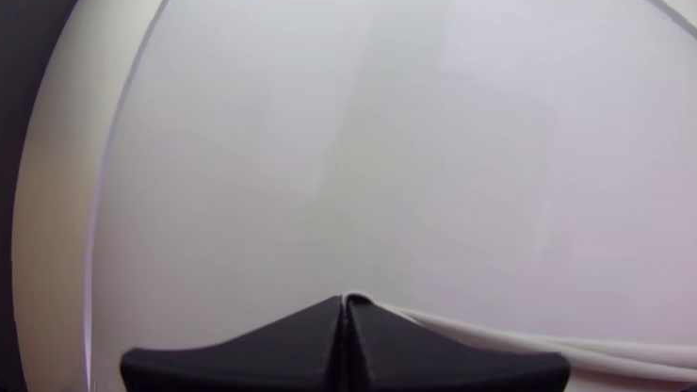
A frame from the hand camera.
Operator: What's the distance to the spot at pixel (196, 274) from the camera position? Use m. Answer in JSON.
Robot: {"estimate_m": 0.499}
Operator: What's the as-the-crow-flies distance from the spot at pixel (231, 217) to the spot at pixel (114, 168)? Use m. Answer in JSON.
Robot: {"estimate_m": 0.329}
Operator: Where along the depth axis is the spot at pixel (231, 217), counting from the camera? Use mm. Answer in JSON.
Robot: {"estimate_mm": 495}
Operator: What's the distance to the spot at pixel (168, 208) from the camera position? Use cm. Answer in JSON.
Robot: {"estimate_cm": 52.1}
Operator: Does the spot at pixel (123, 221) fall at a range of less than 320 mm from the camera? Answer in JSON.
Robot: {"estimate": false}
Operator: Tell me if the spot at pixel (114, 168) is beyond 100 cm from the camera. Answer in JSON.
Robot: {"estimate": false}
